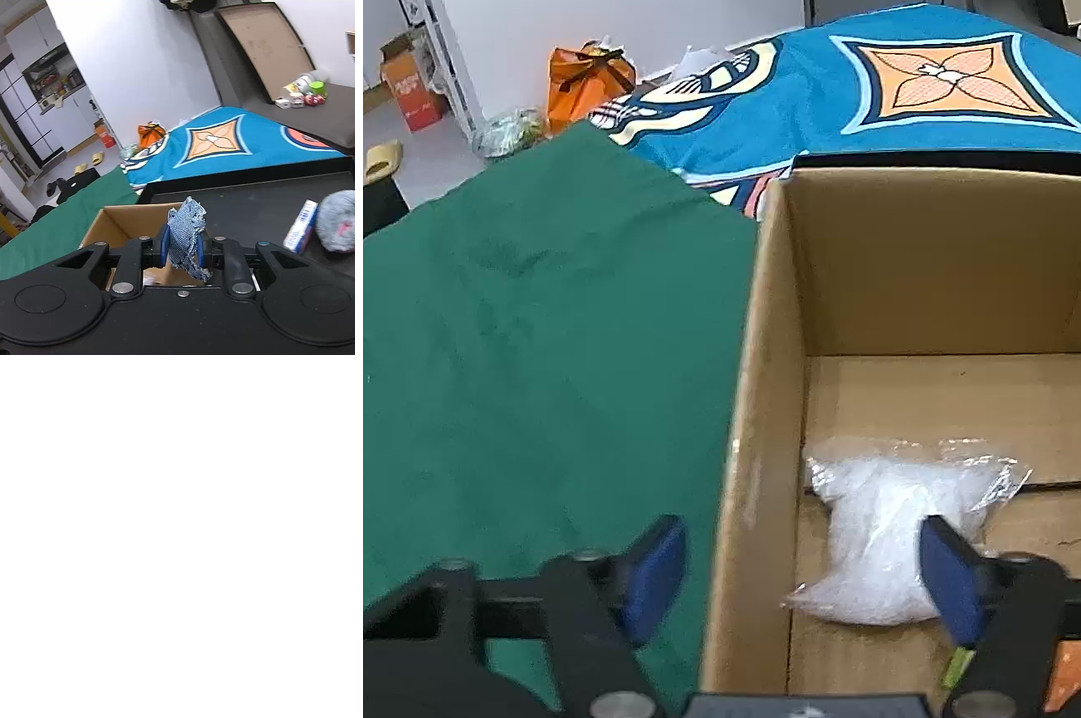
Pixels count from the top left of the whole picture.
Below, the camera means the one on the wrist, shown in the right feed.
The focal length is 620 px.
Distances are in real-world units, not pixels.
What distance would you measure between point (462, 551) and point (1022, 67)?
54.1cm

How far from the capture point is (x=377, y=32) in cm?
185.9

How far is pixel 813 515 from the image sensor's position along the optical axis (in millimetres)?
224

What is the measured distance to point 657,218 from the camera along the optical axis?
389 millimetres

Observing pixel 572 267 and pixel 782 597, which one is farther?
pixel 572 267

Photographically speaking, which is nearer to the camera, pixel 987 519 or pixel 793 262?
pixel 987 519

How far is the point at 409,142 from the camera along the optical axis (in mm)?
1684

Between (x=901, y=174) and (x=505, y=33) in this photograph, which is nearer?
(x=901, y=174)

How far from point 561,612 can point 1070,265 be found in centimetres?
21.9

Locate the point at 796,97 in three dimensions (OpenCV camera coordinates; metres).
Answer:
(0.054, -0.207, 0.456)

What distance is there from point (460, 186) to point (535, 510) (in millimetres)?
324

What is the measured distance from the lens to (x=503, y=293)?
37.4 centimetres

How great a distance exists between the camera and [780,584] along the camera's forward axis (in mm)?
181

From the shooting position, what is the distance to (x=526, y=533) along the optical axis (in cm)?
25.9

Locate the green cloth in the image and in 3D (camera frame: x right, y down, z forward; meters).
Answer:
(423,357), at (-0.184, -0.002, 0.349)

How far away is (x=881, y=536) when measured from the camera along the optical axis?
18.5 centimetres

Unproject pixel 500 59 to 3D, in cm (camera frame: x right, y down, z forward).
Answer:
(-51.2, -66.4, 120.8)

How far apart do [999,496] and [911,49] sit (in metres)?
0.452
